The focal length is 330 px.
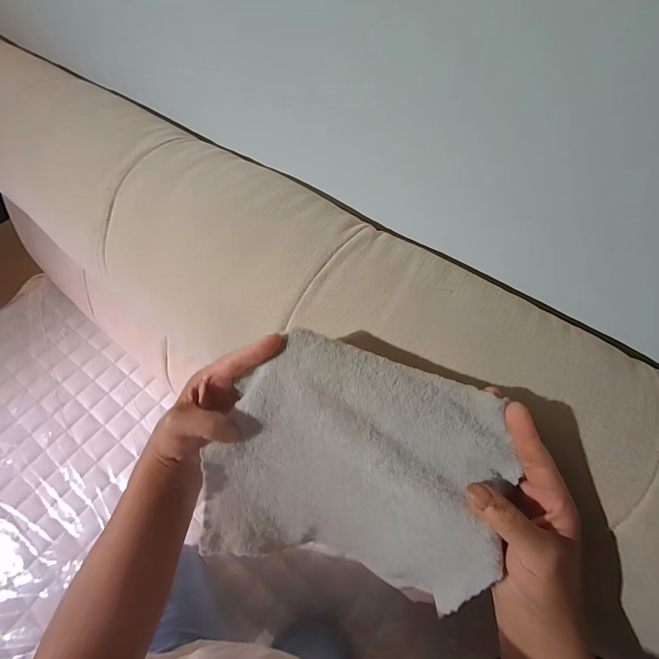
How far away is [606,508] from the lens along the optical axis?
254mm

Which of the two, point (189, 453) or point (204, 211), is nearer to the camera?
point (189, 453)

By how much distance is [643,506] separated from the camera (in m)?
0.245

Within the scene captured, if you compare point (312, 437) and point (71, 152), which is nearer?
point (312, 437)

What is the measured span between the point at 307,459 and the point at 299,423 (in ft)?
0.114

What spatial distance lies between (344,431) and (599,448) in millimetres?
200

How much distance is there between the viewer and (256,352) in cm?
28.1

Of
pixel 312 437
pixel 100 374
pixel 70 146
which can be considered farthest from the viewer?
pixel 100 374

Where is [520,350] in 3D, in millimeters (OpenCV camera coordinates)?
(171, 19, 296)

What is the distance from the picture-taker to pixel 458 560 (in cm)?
26.0

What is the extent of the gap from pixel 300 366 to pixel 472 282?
202 millimetres

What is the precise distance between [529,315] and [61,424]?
3.783 ft

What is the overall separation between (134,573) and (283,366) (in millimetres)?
214

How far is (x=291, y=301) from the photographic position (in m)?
0.354

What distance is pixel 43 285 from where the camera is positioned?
3.823 feet

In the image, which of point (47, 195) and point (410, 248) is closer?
point (410, 248)

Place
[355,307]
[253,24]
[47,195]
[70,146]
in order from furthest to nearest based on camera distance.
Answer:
[253,24], [47,195], [70,146], [355,307]

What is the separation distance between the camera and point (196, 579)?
0.637 metres

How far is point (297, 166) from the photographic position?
1476 mm

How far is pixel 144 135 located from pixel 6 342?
1.084m

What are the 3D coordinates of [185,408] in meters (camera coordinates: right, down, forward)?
(-0.120, 0.066, 0.276)

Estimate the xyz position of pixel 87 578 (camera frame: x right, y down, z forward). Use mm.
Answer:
(-203, 208, 277)

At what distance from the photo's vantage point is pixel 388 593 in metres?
0.739
